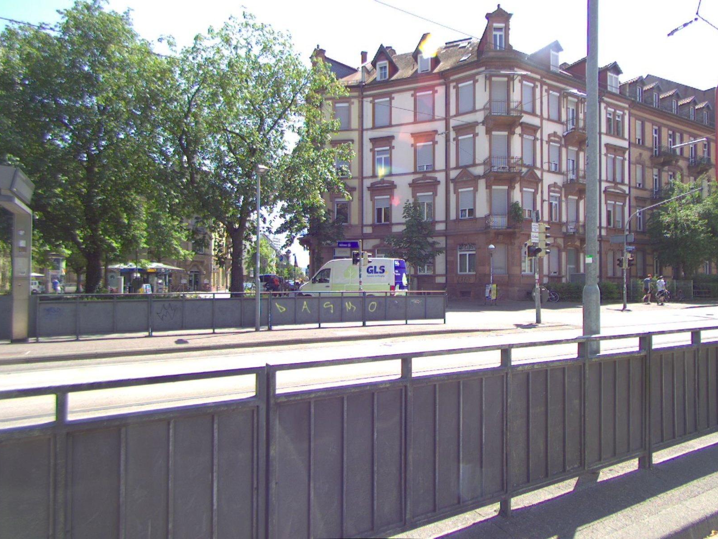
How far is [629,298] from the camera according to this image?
29.7 meters

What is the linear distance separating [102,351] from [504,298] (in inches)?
970

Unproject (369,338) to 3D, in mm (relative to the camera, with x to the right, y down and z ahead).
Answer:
(247, 1617, 10704)

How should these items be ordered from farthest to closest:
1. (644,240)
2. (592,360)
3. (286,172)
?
1. (644,240)
2. (286,172)
3. (592,360)

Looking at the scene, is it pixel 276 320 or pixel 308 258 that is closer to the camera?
pixel 276 320

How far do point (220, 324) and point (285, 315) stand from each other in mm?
1687

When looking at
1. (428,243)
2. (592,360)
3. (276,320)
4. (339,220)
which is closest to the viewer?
(592,360)

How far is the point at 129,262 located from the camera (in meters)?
37.8

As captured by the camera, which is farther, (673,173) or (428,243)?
(673,173)

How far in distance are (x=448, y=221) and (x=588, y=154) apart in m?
28.9

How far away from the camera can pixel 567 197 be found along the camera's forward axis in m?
33.3

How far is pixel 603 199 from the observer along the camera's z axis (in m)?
34.9

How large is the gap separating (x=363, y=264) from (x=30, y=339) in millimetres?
14397

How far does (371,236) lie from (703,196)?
86.2 ft

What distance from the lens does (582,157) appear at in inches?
123

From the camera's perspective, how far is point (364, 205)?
113 ft

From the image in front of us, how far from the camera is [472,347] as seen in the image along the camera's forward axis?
916cm

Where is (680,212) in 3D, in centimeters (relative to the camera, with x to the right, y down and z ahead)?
(2405, -406, 3236)

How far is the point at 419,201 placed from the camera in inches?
1312

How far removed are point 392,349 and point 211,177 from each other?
1450cm

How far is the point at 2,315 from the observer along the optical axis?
9.24 metres

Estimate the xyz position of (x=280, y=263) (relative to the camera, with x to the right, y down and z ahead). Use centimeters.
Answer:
(-555, -42, 3157)

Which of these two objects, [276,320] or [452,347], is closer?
[452,347]
